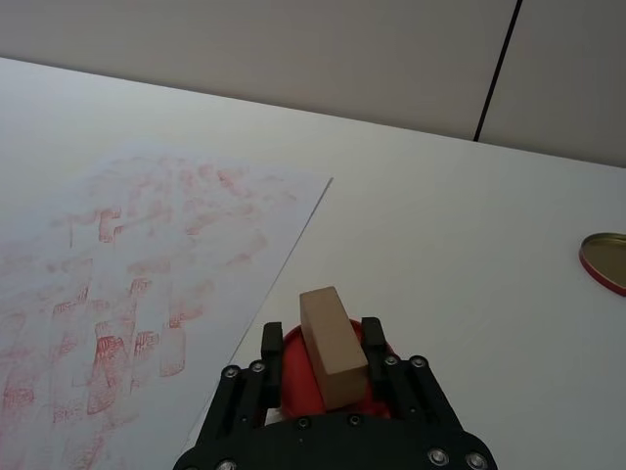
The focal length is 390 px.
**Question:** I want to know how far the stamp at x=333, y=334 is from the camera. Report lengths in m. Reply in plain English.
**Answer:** The stamp at x=333, y=334 has a depth from the camera of 0.155 meters.

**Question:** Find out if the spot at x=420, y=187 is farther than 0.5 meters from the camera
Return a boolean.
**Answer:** false

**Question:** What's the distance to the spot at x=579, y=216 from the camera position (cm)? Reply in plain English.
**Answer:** The distance from the camera to the spot at x=579, y=216 is 29.7 centimeters.

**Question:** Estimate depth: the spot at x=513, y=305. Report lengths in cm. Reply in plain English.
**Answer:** Relative to the camera, the spot at x=513, y=305 sits at a depth of 22.8 centimeters.

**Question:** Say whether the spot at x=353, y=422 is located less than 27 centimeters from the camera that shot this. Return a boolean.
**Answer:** true

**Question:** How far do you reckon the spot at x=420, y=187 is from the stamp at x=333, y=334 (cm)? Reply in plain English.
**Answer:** As the crow flies, the spot at x=420, y=187 to the stamp at x=333, y=334 is 19.8 centimeters.

